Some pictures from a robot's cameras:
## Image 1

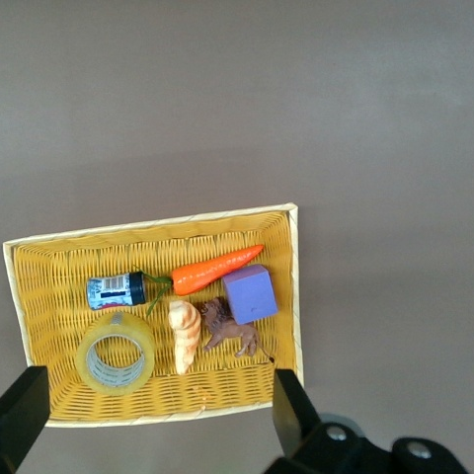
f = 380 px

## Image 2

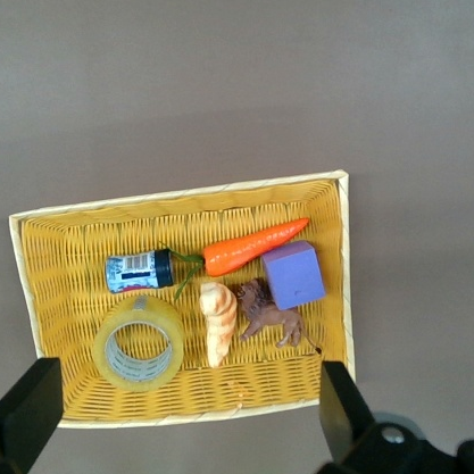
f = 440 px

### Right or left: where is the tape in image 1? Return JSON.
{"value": "left"}

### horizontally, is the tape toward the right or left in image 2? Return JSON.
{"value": "left"}

